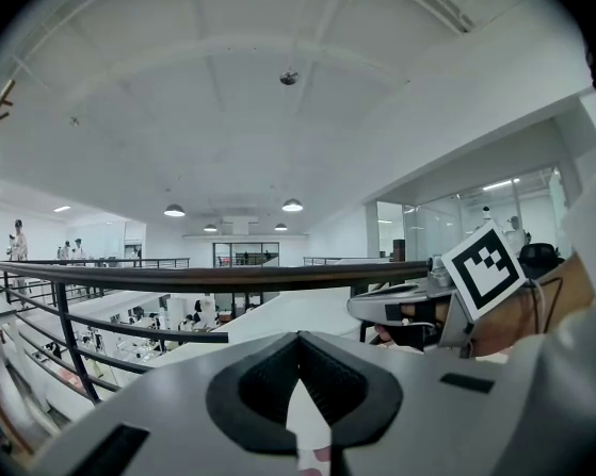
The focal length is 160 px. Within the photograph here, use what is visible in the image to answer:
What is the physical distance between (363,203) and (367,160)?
922 mm

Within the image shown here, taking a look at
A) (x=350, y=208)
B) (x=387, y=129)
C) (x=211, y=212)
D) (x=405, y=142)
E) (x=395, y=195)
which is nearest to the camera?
(x=405, y=142)

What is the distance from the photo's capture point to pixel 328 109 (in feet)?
8.043

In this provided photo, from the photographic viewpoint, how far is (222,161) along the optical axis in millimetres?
3654

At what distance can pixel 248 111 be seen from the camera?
2.424 m

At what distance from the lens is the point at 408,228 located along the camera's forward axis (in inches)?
148.33

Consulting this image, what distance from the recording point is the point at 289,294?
211.2 centimetres

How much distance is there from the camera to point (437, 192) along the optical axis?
2747 mm

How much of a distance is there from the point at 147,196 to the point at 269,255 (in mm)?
4884

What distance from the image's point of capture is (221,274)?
454mm

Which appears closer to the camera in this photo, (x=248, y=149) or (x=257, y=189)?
(x=248, y=149)

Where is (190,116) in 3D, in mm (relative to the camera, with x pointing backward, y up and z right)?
(-2250, 2294, -1951)

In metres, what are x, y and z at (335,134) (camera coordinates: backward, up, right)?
(-3.072, 2.195, 0.791)

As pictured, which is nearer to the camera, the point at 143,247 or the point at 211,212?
the point at 143,247

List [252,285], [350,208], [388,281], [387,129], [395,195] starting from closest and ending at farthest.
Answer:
[252,285] < [388,281] < [387,129] < [395,195] < [350,208]

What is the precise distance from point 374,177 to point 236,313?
7002 mm

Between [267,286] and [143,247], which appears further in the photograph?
[143,247]

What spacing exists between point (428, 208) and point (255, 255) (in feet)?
20.156

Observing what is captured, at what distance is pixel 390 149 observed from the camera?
84.81 inches

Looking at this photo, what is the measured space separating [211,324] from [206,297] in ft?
4.046

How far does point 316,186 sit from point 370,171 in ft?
8.449

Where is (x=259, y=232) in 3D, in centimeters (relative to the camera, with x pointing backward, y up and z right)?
(-657.4, 23.2, -159.8)

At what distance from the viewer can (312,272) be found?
51.4 centimetres
